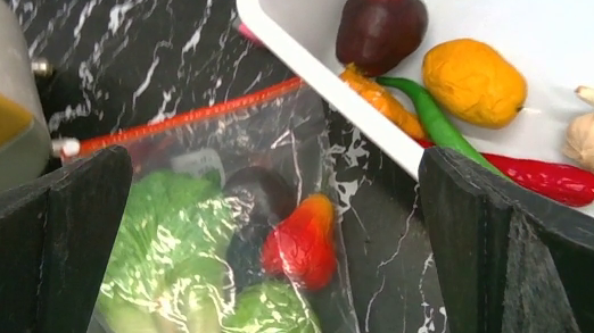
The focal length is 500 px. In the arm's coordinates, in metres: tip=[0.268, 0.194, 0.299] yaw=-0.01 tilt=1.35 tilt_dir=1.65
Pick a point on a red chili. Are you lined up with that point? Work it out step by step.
Red chili: pixel (560, 182)
Going straight down, the gripper lands at: (407, 270)
Error right in the picture ≈ 0.120 m
Error up in the picture ≈ 0.049 m
Picture right, in the arm's axes = (cos(yaw), sin(yaw)) = (cos(-0.01), sin(-0.01)) = (1.000, -0.010)
Picture up, in the arm's axes = (-sin(yaw), cos(yaw)) = (0.010, 1.000)
Move = error right × picture right + error up × picture up = 0.120 × (1.000, -0.010) + 0.049 × (0.010, 1.000) = (0.120, 0.048) m
Goal = tip + move = (0.268, 0.194) + (0.120, 0.048) = (0.388, 0.242) m
Distance to move = √(0.120² + 0.048²) = 0.129 m
Lined up (within 0.02 m)? 0.129 ≥ 0.02, so no
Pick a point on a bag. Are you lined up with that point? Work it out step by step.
Bag: pixel (224, 290)
Going straight down, the gripper lands at: (407, 270)
Error right in the picture ≈ -0.130 m
Error up in the picture ≈ -0.015 m
Picture right, in the arm's axes = (cos(yaw), sin(yaw)) = (cos(-0.01), sin(-0.01)) = (1.000, -0.010)
Picture up, in the arm's axes = (-sin(yaw), cos(yaw)) = (0.010, 1.000)
Move = error right × picture right + error up × picture up = -0.130 × (1.000, -0.010) + (-0.015) × (0.010, 1.000) = (-0.130, -0.014) m
Goal = tip + move = (0.268, 0.194) + (-0.130, -0.014) = (0.138, 0.180) m
Distance to move = √((-0.130)² + (-0.014)²) = 0.131 m
Lined up (within 0.02 m)? 0.131 ≥ 0.02, so no
